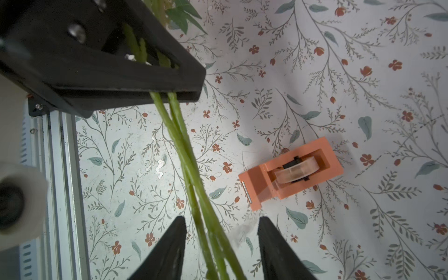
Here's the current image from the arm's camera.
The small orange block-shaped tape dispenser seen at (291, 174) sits 0.18 m from the camera.
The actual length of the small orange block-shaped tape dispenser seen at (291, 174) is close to 0.11 m.
